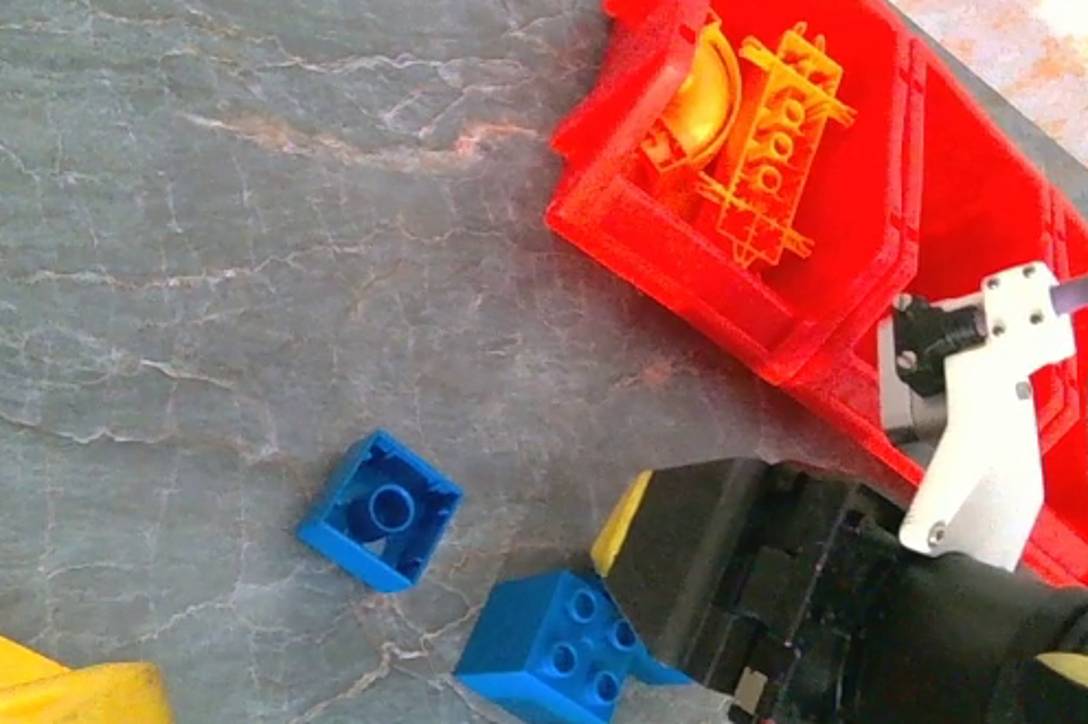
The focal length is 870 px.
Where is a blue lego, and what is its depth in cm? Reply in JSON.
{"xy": [378, 518], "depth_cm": 24.0}
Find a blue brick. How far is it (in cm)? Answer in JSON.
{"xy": [553, 650], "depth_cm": 22.8}
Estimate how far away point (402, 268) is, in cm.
28.4
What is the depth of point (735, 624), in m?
0.216
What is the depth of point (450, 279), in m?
0.295
